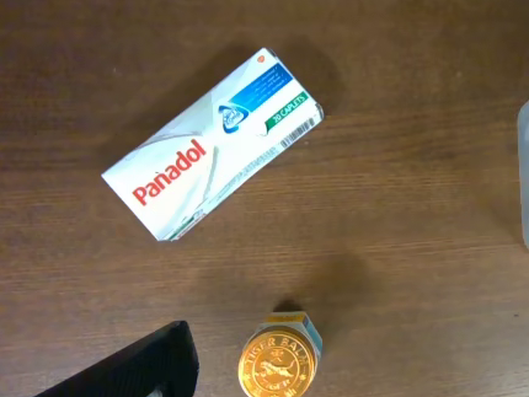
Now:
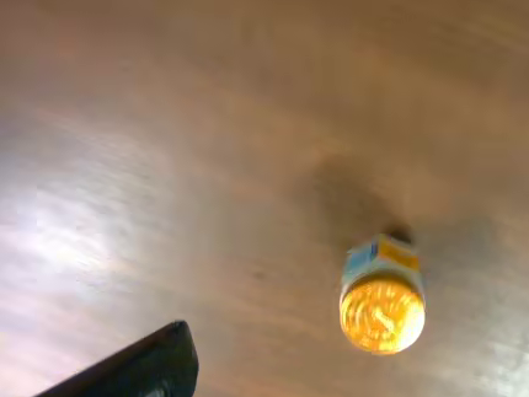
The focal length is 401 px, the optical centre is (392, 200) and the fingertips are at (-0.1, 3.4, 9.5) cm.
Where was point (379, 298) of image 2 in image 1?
[267, 348]
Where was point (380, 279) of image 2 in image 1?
[269, 331]
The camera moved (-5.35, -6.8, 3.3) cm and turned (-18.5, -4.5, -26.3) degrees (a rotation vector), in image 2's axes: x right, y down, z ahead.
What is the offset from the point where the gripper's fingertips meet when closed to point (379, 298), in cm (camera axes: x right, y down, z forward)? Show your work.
Match in image 1: (267, 348)
Lens distortion: small
With the camera's turn undone = (267, 348) rotated by (18.5, 4.5, 26.3) degrees = (284, 157)
Parallax in y = 157 - 298 = -141 px
Pixels from centre = 157 - 200 = -43 px
Depth = (focal length * move down - pixels from centre * move ahead) / parallax = (401 * (-6.8) - (-43) * 3.3) / (-141) = (-2726.8 - (-141.9)) / (-141) = -2584.9 / (-141) = 18.3 cm
Right of the camera = (x - centre x) * depth / focal length = (379 - 392) * 18.3 / 401 = -0.6 cm
Down from the camera = (y - centre y) * depth / focal length = (298 - 200) * 18.3 / 401 = 4.5 cm
From the fingertips = (right, down, depth) - fingertips = (-0.6, 4.5, 18.3) - (-0.1, 3.4, 9.5) = (-0.5, 1.1, 8.8) cm
Would closing now pinch that exact spot? no
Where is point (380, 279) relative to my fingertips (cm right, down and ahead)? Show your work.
Match in image 1: (269, 331)
Lens distortion: small
With the camera's turn undone = (269, 331) rotated by (18.5, 4.5, 26.3) degrees = (291, 143)
Parallax in y = 143 - 279 = -136 px
Pixels from centre = 143 - 200 = -57 px
Depth = (focal length * move down - pixels from centre * move ahead) / parallax = (401 * (-6.8) - (-57) * 3.3) / (-136) = (-2726.8 - (-188.1)) / (-136) = -2538.7 / (-136) = 18.7 cm
Right of the camera = (x - centre x) * depth / focal length = (380 - 392) * 18.7 / 401 = -0.6 cm
Down from the camera = (y - centre y) * depth / focal length = (279 - 200) * 18.7 / 401 = 3.7 cm
From the fingertips = (right, down, depth) - fingertips = (-0.6, 3.7, 18.7) - (-0.1, 3.4, 9.5) = (-0.5, 0.3, 9.2) cm
Would closing now pinch that exact spot? no
